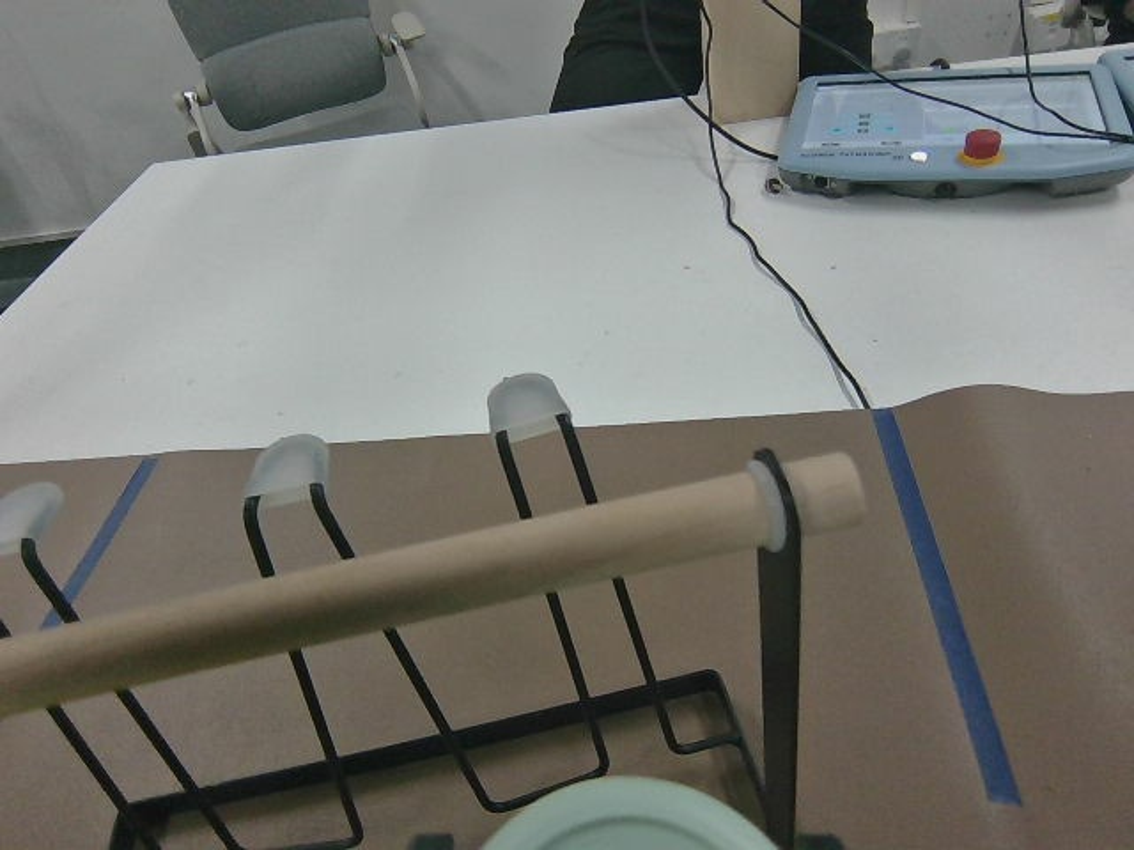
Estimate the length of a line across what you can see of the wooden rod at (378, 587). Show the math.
Physical span ≈ 1.4 cm
Endpoints: (371, 554), (387, 627)
Span in pixels = sqrt((387 - 371)^2 + (627 - 554)^2) = 75 px
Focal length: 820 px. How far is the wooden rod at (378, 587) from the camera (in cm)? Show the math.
Depth = focal length * physical span / span in pixels = 820 * 1.4 / 75 = 15.3 cm
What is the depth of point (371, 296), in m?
0.779
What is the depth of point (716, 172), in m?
0.859
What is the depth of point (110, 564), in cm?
41.6
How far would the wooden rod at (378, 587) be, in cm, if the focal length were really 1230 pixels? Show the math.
Depth = focal length * physical span / span in pixels = 1230 * 1.4 / 75 = 23.0 cm
